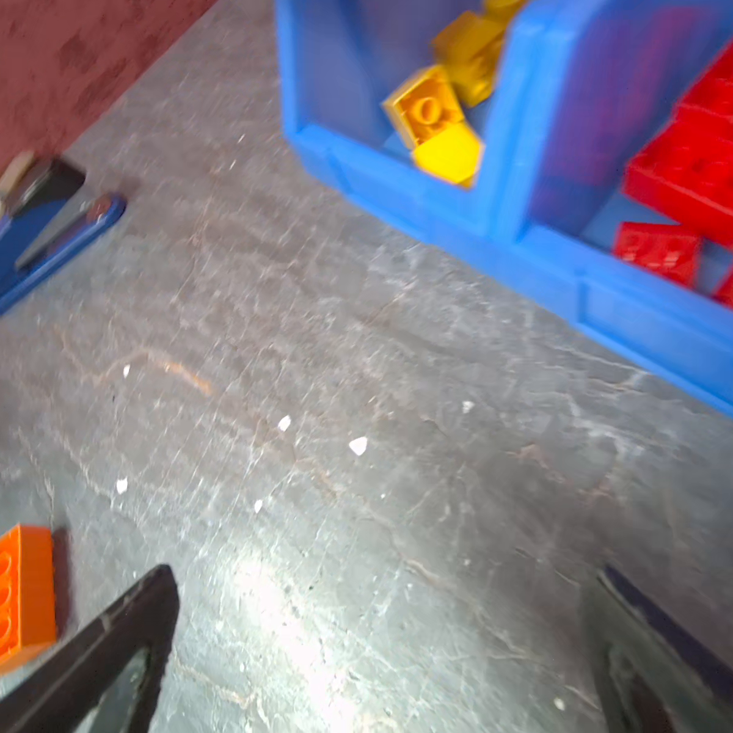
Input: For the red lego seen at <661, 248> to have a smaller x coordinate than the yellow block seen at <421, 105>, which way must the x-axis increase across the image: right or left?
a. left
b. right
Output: a
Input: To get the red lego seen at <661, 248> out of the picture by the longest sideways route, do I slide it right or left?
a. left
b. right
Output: a
